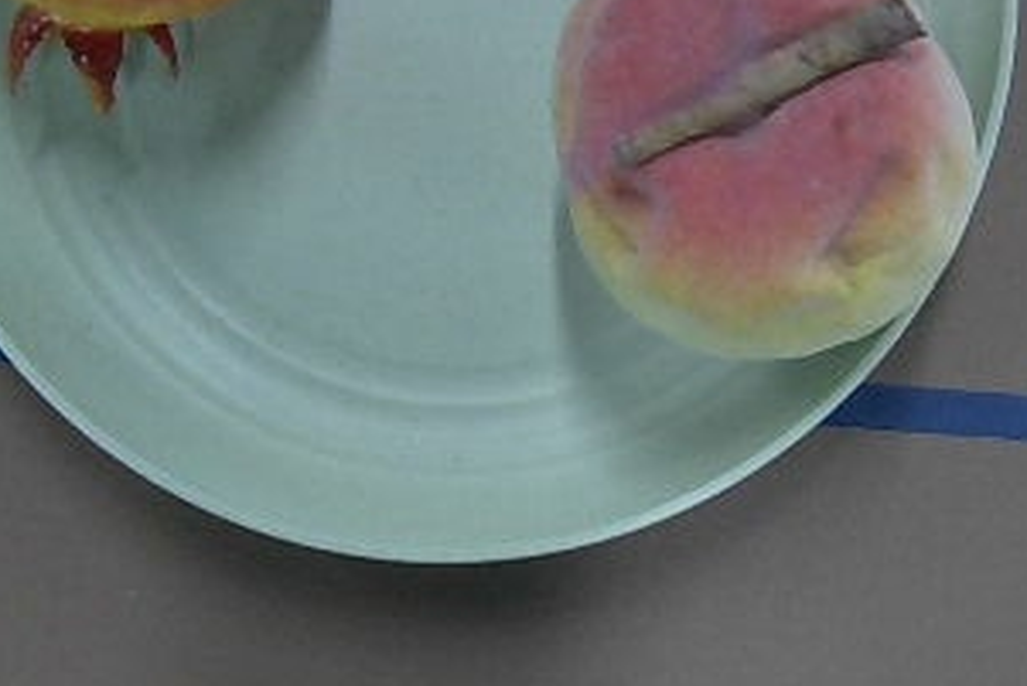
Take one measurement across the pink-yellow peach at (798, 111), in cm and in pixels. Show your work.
Physical size ~ 7.1 cm
Edges: (574, 224), (934, 44)
Apparent size = sqrt((934 - 574)**2 + (224 - 44)**2) = 402 px
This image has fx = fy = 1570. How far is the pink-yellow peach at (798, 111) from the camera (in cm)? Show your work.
Distance = focal length * physical size / apparent size = 1570 * 7.1 / 402 = 27.7 cm
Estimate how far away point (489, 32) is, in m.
0.339
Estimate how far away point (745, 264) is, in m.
0.271
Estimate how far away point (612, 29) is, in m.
0.278
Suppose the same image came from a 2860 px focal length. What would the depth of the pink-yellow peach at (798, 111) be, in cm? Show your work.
Distance = focal length * physical size / apparent size = 2860 * 7.1 / 402 = 50.5 cm
